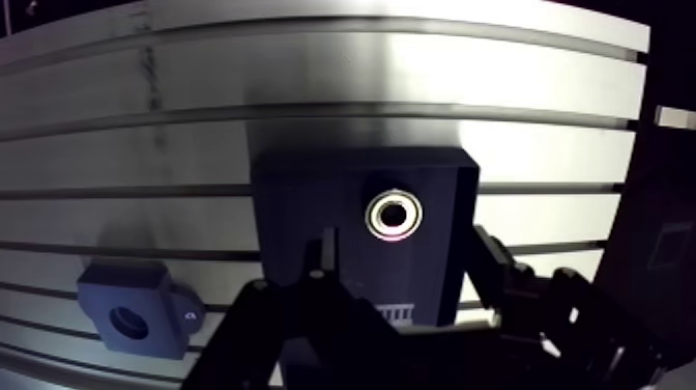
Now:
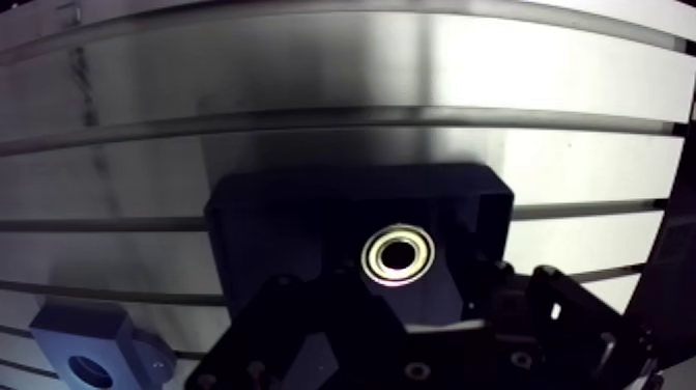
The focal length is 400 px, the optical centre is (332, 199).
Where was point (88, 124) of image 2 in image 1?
[152, 108]
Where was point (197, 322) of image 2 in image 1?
[229, 277]
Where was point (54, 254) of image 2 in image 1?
[107, 218]
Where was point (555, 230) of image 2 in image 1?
[523, 205]
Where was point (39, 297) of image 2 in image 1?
[86, 257]
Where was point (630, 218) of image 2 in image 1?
[589, 198]
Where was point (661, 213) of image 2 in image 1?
[618, 196]
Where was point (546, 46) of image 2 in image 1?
[510, 58]
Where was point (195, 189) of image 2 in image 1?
[238, 162]
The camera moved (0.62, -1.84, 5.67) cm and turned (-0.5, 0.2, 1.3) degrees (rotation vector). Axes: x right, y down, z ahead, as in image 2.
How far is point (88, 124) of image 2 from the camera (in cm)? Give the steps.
Same point in image 1: (152, 108)
Lens distortion: too large to triangulate
Depth ~ 16.4 cm
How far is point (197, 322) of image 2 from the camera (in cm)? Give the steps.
Same point in image 1: (229, 277)
Lens distortion: too large to triangulate
Depth ~ 22.1 cm
